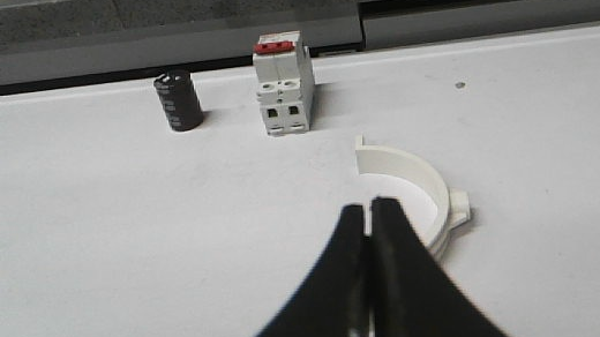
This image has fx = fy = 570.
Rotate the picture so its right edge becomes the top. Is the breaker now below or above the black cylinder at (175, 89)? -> above
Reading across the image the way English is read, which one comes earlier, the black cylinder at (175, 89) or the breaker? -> the black cylinder
